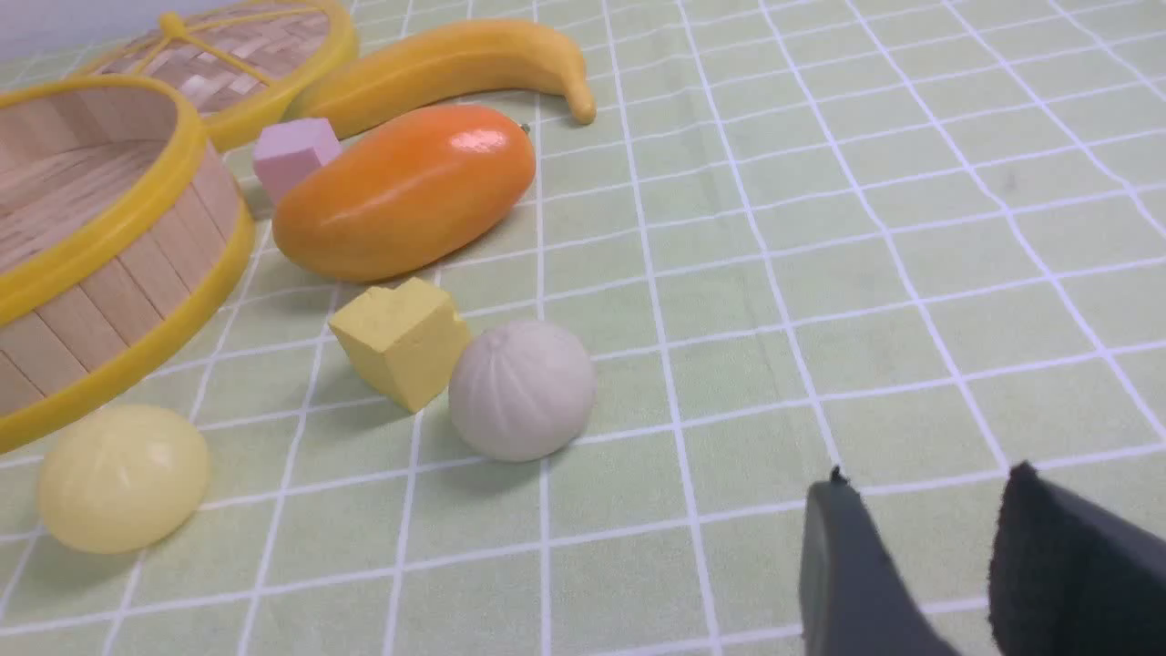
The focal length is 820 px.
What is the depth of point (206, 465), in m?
0.304
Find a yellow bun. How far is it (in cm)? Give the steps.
Position in the image: (124, 478)
Edge pixels: (123, 405), (123, 553)
Span in the image = 553 - 405 = 148 px
Real span ≈ 5.1 cm
Distance from the camera = focal length * real span / span in the image = 820 * 5.1 / 148 = 28.3 cm
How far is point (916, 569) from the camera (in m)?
0.237
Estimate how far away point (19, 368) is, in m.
0.335
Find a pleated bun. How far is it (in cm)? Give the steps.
Position in the image: (521, 389)
Edge pixels: (449, 390), (597, 390)
Span in the image = 597 - 449 = 148 px
Real span ≈ 5.0 cm
Distance from the camera = focal length * real span / span in the image = 820 * 5.0 / 148 = 27.7 cm
